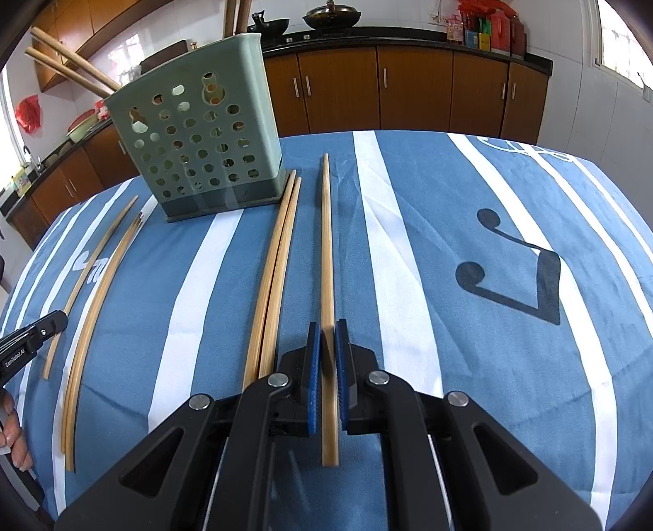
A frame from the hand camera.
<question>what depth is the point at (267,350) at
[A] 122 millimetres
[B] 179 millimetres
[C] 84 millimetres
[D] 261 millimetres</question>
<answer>A</answer>
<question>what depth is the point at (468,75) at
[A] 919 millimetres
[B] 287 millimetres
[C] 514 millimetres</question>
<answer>A</answer>
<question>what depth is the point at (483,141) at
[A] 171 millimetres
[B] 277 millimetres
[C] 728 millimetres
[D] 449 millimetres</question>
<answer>B</answer>
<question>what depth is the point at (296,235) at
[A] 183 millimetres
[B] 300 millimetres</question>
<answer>A</answer>
